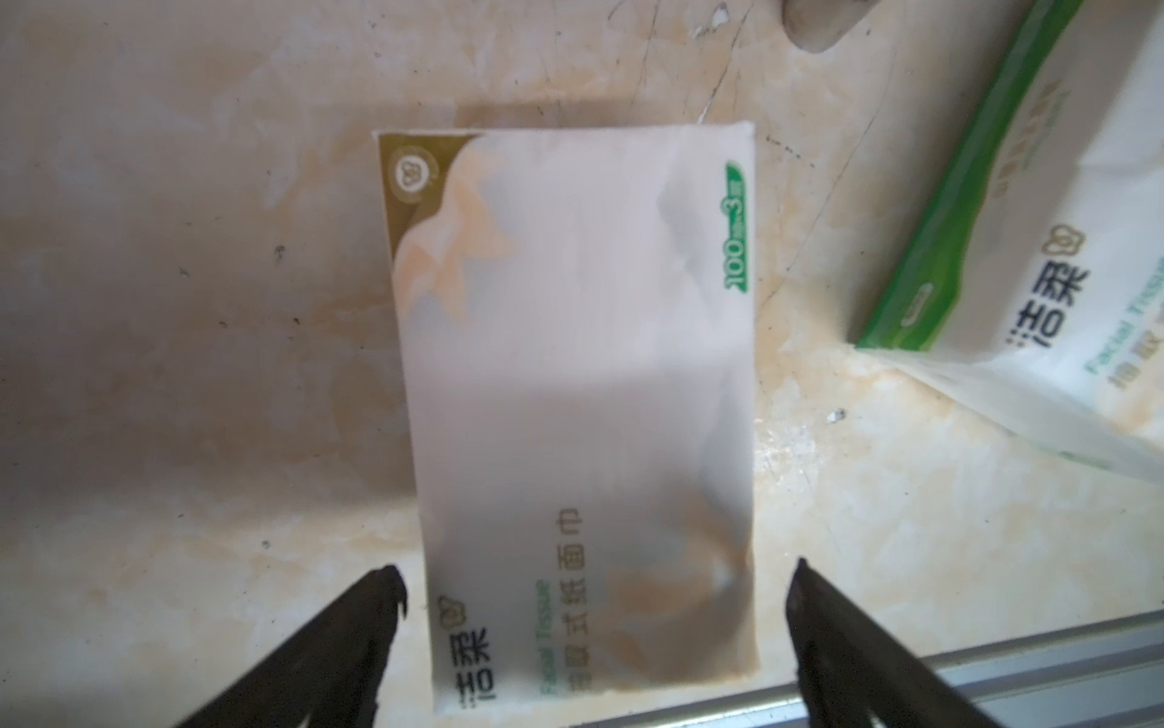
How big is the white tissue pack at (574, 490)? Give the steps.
True size ~ 12.3 cm
Edge pixels: (566, 129), (579, 695)
Apparent size = sqrt((579 - 566)**2 + (695 - 129)**2) = 566 px
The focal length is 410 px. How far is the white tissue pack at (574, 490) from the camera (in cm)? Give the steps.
Depth = focal length * true size / apparent size = 410 * 12.3 / 566 = 8.9 cm
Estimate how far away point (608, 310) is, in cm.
9.2
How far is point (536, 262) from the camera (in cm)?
9.0
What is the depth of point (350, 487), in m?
0.147
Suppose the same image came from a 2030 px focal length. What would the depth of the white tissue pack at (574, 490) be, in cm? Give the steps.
Depth = focal length * true size / apparent size = 2030 * 12.3 / 566 = 44.1 cm
